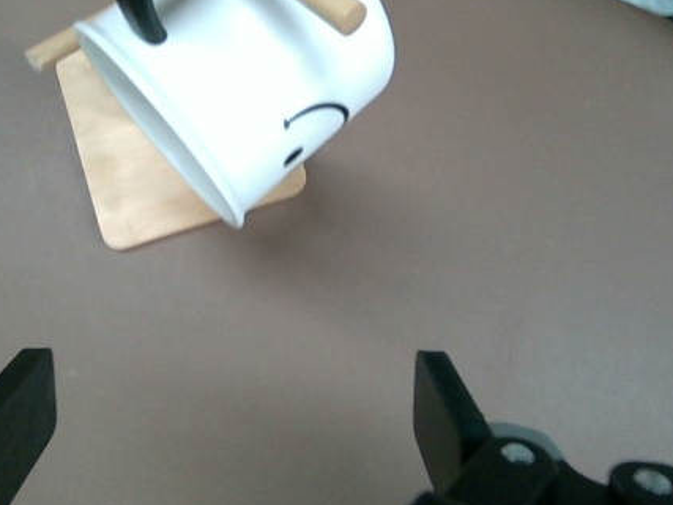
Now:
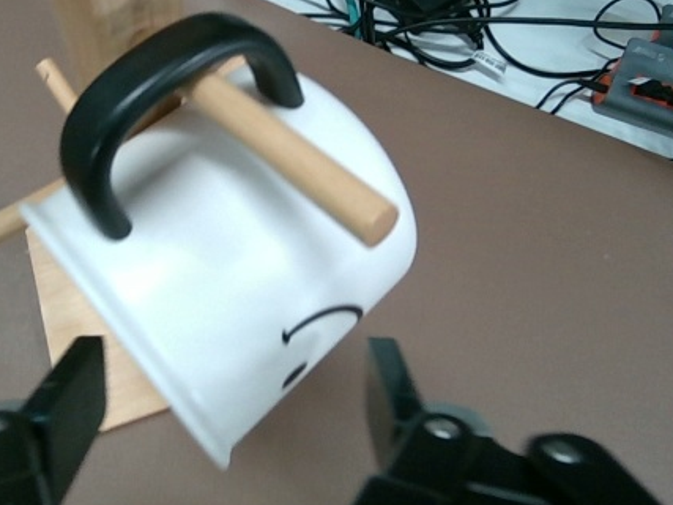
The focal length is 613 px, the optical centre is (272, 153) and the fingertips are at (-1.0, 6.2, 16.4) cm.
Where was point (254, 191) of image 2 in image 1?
[262, 8]
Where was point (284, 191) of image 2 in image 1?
[286, 7]
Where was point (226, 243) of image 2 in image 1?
[240, 48]
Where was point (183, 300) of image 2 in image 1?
[208, 90]
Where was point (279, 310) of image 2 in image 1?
[281, 102]
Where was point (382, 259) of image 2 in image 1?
[364, 66]
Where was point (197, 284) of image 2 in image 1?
[219, 79]
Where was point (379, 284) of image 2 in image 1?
[362, 91]
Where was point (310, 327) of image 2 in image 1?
[306, 118]
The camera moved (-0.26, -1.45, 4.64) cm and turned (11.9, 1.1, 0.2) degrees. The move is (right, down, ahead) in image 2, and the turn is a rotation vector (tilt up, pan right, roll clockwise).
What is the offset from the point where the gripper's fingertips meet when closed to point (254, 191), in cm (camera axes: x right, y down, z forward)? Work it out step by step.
In image 1: (262, 8)
Lens distortion: small
Corrected for the turn = (262, 8) rotated by (-11.9, -1.1, -0.2) degrees = (250, 138)
Disparity in y = 138 - 191 = -53 px
Pixels from centre = 138 - 153 = -15 px
Depth = (focal length · move down - pixels from centre · move ahead) / disparity = (613 · (-1.45) - (-15) · 4.64) / (-53) = (-888.85 - (-69.6)) / (-53) = -819.25 / (-53) = 15.5 cm
Right of the camera = (x - centre x) · depth / focal length = (254 - 272) · 15.5 / 613 = -0.5 cm
Down from the camera = (y - centre y) · depth / focal length = (191 - 153) · 15.5 / 613 = 1.0 cm
From the fingertips = (right, down, depth) - fingertips = (-0.5, 1.0, 15.5) - (-1.0, 6.2, 16.4) = (0.5, -5.2, -0.9) cm
If I closed now, would that point be between the fingertips? no
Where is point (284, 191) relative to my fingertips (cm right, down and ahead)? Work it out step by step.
In image 1: (286, 7)
Lens distortion: small
Corrected for the turn = (286, 7) rotated by (-11.9, -1.1, -0.2) degrees = (274, 137)
Disparity in y = 137 - 191 = -54 px
Pixels from centre = 137 - 153 = -16 px
Depth = (focal length · move down - pixels from centre · move ahead) / disparity = (613 · (-1.45) - (-16) · 4.64) / (-54) = (-888.85 - (-74.24)) / (-54) = -814.61 / (-54) = 15.1 cm
Right of the camera = (x - centre x) · depth / focal length = (284 - 272) · 15.1 / 613 = 0.3 cm
Down from the camera = (y - centre y) · depth / focal length = (191 - 153) · 15.1 / 613 = 0.9 cm
From the fingertips = (right, down, depth) - fingertips = (0.3, 0.9, 15.1) - (-1.0, 6.2, 16.4) = (1.3, -5.3, -1.3) cm
If I closed now, would that point be between the fingertips? no
